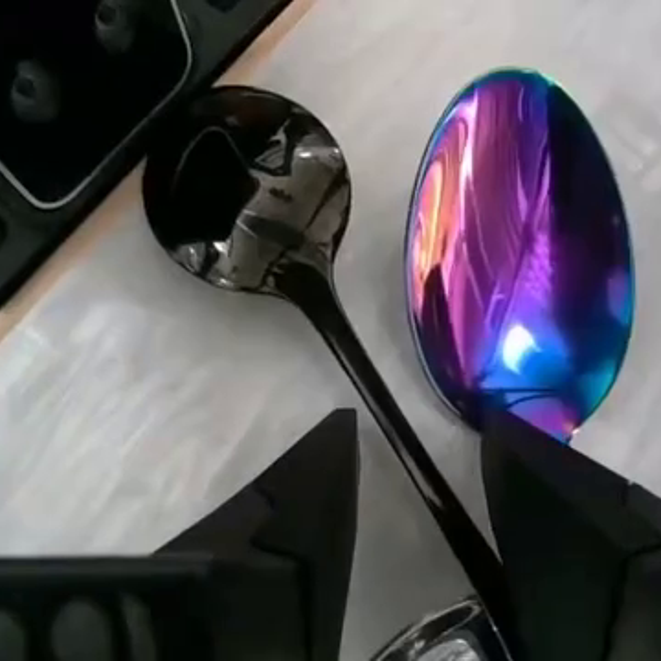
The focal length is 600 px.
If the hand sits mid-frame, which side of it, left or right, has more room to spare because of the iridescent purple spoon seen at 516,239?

Left.

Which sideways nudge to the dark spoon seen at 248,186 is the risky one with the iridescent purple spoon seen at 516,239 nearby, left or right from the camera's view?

Right.

